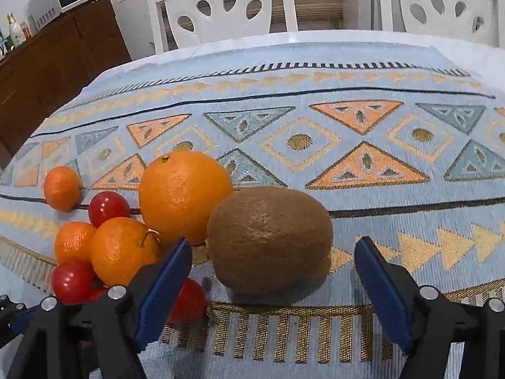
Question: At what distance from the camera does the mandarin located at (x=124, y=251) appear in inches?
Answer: Approximately 4.6 in

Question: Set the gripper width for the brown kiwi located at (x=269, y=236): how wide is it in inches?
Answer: Approximately 2.2 in

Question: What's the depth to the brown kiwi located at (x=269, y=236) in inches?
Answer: Approximately 4.0 in

